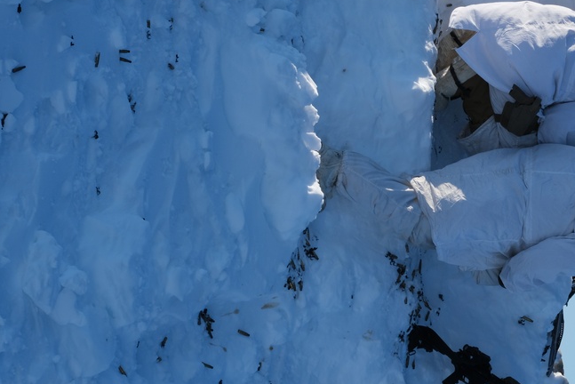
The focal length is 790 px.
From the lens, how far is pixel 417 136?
521cm

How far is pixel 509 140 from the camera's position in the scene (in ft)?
16.8

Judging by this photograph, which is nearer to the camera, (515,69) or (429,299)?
(515,69)

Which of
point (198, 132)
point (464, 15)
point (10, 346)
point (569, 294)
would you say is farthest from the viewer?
point (569, 294)

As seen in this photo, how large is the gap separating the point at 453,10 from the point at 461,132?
86cm

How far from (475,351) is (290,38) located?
2434 mm

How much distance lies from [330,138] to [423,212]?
765mm

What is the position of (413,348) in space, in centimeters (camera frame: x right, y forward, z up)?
(86, 531, -107)

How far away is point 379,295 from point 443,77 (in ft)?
5.12

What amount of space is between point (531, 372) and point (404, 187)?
6.01 ft

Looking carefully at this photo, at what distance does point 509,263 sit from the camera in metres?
4.92

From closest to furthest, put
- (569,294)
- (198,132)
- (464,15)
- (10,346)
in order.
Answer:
1. (10,346)
2. (198,132)
3. (464,15)
4. (569,294)

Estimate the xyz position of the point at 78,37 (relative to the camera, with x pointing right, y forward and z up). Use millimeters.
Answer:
(-949, 3645, 702)

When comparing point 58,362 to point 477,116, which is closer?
point 58,362

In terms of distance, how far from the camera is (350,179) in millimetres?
4873

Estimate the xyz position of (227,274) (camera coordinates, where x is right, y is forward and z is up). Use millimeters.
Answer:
(-302, 4023, -418)

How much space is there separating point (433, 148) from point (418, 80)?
0.78 meters

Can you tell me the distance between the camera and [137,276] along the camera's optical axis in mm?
3627

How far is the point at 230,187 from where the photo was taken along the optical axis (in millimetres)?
4179

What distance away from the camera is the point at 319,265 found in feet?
15.6

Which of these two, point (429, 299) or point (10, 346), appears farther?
point (429, 299)

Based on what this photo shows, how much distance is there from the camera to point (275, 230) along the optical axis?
14.2 feet

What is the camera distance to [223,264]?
3977mm
